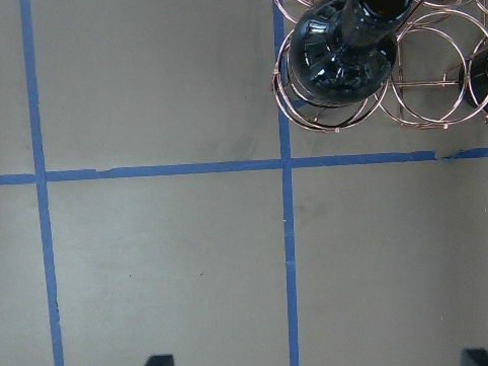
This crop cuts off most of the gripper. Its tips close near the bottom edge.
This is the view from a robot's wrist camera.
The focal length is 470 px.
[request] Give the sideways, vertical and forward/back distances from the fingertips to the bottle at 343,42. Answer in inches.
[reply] 1.0 inches right / 5.3 inches up / 4.9 inches forward.
